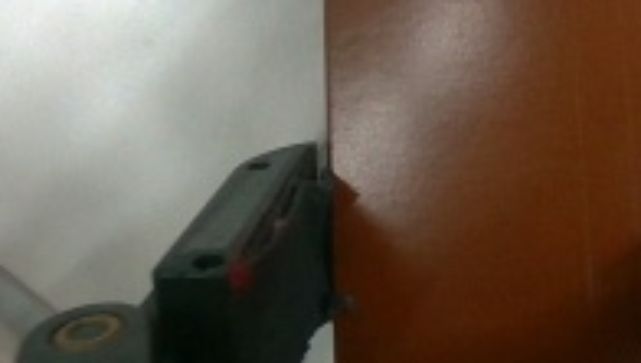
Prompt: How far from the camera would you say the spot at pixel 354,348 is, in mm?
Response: That's 87 mm.

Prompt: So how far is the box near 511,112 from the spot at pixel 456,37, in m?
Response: ~0.012 m

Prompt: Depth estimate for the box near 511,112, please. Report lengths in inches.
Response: It's about 3.3 in away.

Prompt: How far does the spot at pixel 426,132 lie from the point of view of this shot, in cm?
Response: Looks like 8.6 cm.

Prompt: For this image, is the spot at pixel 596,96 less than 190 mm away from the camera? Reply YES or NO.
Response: YES

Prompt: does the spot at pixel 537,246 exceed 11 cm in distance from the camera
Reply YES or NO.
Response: NO

